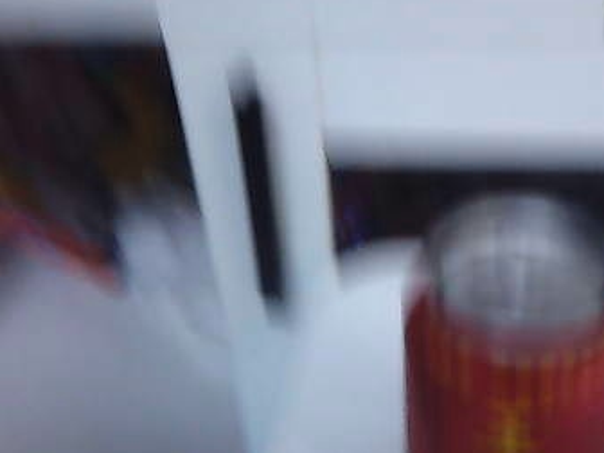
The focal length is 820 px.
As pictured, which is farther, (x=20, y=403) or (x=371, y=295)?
(x=20, y=403)

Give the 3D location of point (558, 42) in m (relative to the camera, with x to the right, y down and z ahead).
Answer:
(0.114, -0.082, 0.350)

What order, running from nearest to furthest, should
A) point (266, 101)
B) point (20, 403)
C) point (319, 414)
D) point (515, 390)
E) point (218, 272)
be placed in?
point (515, 390) → point (319, 414) → point (266, 101) → point (218, 272) → point (20, 403)

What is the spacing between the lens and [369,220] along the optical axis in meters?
0.435

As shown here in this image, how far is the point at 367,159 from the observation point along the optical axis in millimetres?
408

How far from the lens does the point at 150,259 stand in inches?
32.65

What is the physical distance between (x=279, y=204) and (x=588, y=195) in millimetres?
160

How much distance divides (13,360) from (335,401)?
495 mm

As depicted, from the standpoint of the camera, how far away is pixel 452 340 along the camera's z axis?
0.209 m

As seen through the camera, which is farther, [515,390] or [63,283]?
[63,283]

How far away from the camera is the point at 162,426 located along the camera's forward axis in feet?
2.227

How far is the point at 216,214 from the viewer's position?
443 mm

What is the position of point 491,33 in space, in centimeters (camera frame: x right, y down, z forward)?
(8.3, -8.6, 35.2)

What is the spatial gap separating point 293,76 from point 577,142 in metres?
0.141

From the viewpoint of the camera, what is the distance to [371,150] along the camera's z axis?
403 millimetres

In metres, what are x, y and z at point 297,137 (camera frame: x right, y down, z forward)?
(-0.002, -0.044, 0.403)

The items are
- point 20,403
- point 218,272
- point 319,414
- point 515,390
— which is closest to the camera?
point 515,390

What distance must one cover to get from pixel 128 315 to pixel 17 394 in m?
0.112

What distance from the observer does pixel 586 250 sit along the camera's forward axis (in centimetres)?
21.2

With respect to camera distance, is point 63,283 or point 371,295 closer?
point 371,295

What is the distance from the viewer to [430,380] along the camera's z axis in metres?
0.219

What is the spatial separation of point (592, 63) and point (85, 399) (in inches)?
20.14

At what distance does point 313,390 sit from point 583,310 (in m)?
0.147
